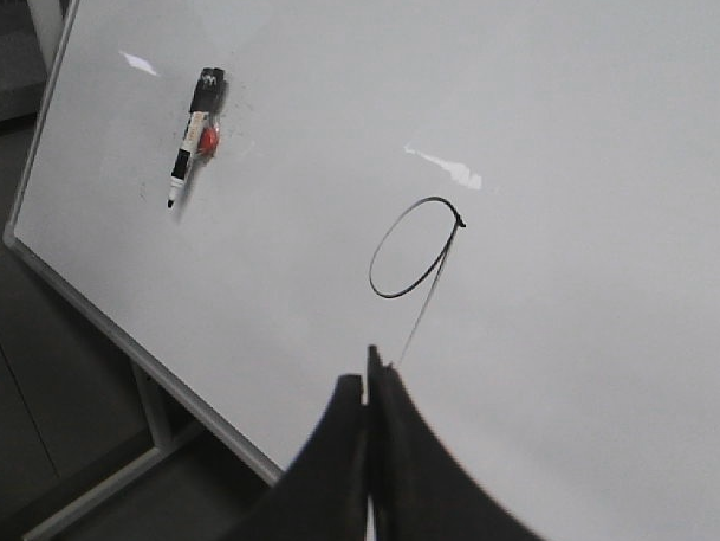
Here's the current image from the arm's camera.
Calculate the distance from the support leg near (104, 490) to the surface at (76, 539). Report lengths in millimetres.
~105 millimeters
Length of the straight line joining the surface at (298, 158) and the surface at (497, 341) in millimetres?
~236 millimeters
The support leg near (104, 490) or the surface at (298, 158): which one is nearer the camera?
The surface at (298, 158)
Work out how much farther the surface at (67, 317) lies from the camera than the surface at (589, 474) does. Report lengths in millimetres.
~663 millimeters
Which object, the surface at (423, 274) or the surface at (76, 539), has more distance to the camera?
The surface at (76, 539)
Depth of the surface at (497, 341) from the viewer in millimetres?
~394 millimeters
What's the distance from my viewpoint to the surface at (160, 77) in millimetres?
~626 millimeters
How far does the surface at (160, 77) sit from the surface at (423, 274) in millimetres?
~389 millimeters
